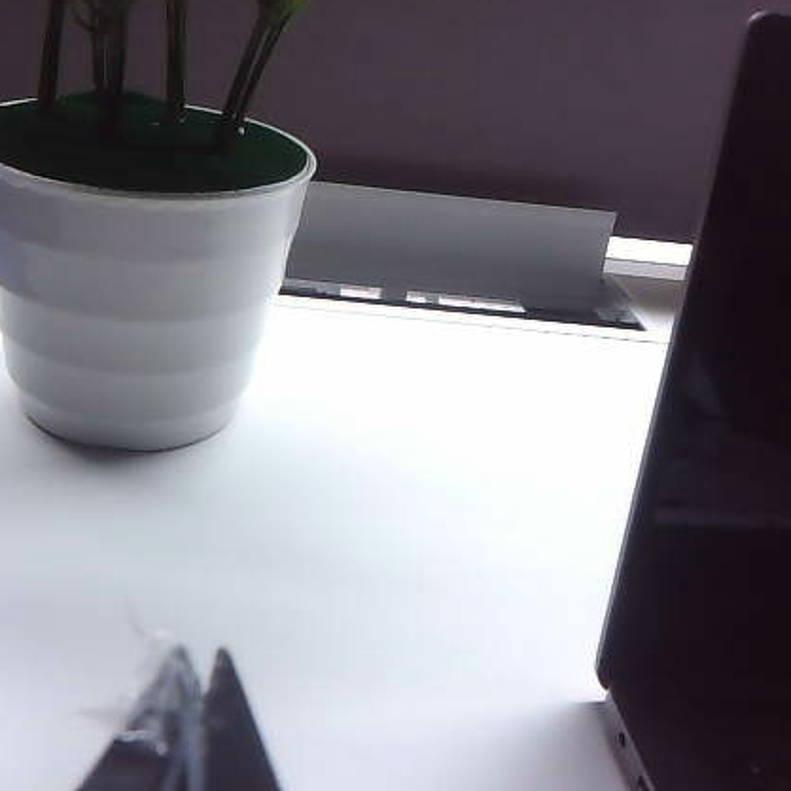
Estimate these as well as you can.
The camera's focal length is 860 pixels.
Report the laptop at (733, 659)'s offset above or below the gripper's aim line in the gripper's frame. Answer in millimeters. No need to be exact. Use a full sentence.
For the arm to point straight at the laptop at (733, 659), its up/down shift in the gripper frame is 159 mm down.
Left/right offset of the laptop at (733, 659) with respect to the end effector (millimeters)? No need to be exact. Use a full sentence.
Taken left-right from the claw, the laptop at (733, 659) is located 162 mm right.
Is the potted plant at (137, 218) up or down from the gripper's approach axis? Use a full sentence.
In gripper coordinates, pointing straight at the potted plant at (137, 218) requires the gripper to move down.
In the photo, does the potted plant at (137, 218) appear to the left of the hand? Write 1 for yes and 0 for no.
1
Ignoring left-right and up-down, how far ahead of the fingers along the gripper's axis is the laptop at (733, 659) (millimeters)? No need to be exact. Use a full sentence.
Along where the gripper points, the separation between its tips and the laptop at (733, 659) is 141 mm.
